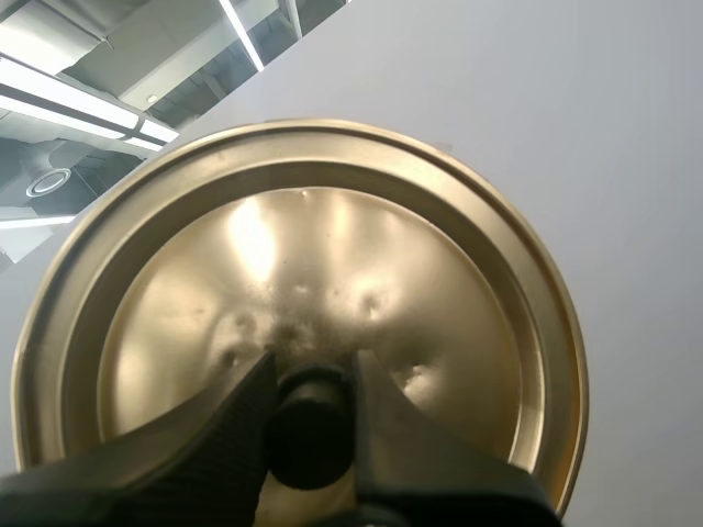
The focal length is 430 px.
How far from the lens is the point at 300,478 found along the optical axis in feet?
0.372

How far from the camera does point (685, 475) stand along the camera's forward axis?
1.292 ft

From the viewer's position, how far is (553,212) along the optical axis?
13.47 inches

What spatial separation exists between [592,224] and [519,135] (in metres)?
0.093

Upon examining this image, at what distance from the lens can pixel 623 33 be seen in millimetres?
344

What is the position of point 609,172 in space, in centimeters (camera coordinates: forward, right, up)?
(34.2, 20.3, 6.8)

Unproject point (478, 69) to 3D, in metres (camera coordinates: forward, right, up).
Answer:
(0.342, 0.098, 0.151)

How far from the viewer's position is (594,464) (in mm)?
387

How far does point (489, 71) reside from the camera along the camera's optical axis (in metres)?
0.343

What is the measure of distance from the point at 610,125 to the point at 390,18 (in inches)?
7.71

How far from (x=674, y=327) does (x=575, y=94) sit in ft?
0.719

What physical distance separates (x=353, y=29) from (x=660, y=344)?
0.373 meters

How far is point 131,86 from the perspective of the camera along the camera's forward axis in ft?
6.196

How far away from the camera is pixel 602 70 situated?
1.130 feet

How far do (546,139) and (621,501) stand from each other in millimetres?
339

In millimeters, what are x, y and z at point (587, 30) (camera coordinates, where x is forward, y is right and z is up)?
(343, 186, 184)

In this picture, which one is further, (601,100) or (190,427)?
(601,100)

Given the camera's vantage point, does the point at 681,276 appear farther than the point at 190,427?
Yes

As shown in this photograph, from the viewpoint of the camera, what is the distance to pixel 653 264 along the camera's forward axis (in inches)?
14.02

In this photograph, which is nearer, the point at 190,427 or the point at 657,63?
the point at 190,427

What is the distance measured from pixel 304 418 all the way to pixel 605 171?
33.1cm
